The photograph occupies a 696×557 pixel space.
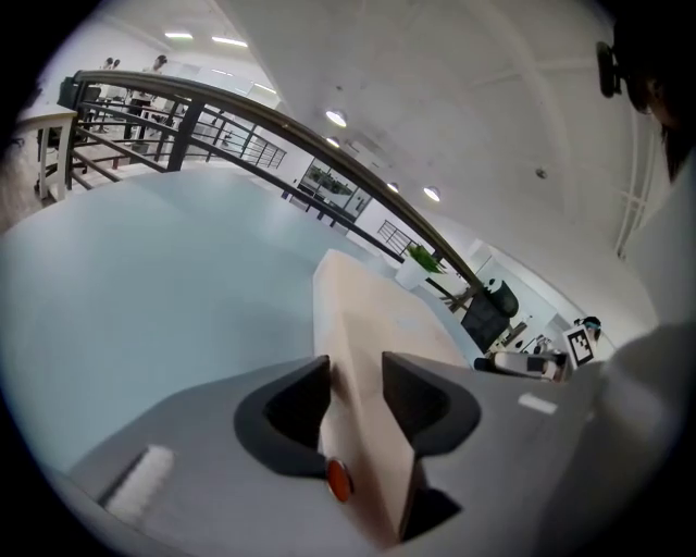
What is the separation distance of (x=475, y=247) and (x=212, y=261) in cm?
518.7

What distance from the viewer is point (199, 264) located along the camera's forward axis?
0.429 feet

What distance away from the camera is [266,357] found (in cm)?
11.3

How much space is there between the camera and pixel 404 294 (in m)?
0.236

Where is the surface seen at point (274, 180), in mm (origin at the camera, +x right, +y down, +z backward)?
(-303, -376, -555)

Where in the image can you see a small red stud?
(339,480)

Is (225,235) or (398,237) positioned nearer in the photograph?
(225,235)

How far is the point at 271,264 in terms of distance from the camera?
0.210m

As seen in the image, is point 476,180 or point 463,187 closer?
point 476,180

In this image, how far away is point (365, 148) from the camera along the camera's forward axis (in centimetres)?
469.0

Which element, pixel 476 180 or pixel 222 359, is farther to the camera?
pixel 476 180

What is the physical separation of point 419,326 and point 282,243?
0.253m

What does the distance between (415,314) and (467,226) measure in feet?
15.886

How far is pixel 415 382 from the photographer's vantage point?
2.51 inches

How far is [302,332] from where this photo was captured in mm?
157

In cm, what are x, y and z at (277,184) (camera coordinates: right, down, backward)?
(-29.2, -36.1, -56.7)

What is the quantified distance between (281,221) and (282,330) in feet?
0.926

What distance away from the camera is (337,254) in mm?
201
